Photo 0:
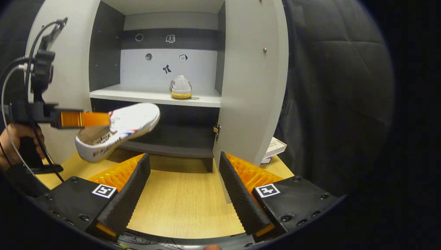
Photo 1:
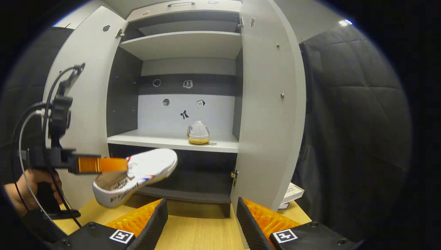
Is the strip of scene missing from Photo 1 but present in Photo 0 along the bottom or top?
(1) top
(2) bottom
2
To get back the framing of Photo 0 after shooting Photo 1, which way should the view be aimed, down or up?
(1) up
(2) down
2
